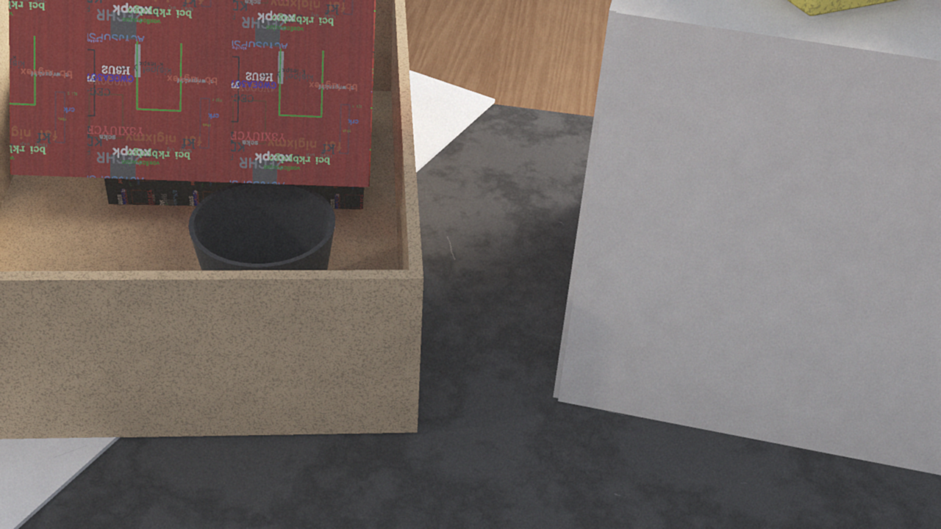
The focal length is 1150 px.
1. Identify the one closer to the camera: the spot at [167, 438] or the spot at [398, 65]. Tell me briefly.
Going with the spot at [167, 438].
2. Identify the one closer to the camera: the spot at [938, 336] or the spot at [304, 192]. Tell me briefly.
Going with the spot at [938, 336].
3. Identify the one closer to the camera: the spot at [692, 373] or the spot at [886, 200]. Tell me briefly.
Going with the spot at [886, 200].
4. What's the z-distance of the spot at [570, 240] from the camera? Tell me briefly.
Roughly 33.4 in from the viewpoint.
